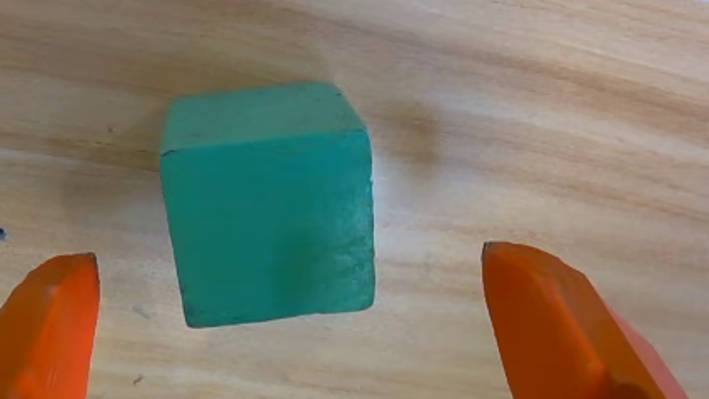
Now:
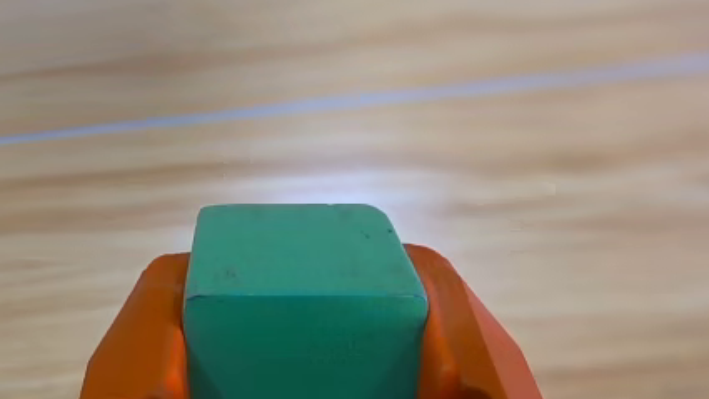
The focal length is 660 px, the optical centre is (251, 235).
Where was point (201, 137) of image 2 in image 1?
[602, 23]
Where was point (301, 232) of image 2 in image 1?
moved
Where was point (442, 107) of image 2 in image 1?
out of view
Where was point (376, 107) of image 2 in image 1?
out of view
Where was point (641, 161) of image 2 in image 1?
out of view
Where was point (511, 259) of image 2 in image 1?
out of view
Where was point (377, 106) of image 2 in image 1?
out of view
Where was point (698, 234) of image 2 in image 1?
out of view
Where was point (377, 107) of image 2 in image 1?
out of view
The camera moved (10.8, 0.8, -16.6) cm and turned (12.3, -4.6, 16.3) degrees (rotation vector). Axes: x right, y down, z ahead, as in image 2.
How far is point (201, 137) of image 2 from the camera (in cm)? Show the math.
Same point in image 1: (602, 23)
Lens distortion: small
With the camera's turn undone = (602, 23) rotated by (-12.3, 4.6, -16.3) degrees = (595, 70)
Parallax in x = 595 - 201 = 394 px
Pixels from centre = 595 - 251 = 344 px
Depth = (focal length * move right - pixels from centre * move ahead) / parallax = (660 * 10.8 - 344 * (-16.6)) / 394 = (7128 - (-5710.4)) / 394 = 12838.4 / 394 = 32.6 cm
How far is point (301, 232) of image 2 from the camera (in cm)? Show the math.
Same point in image 1: it moved, so can't triangulate
Depth ≈ 12.8 cm
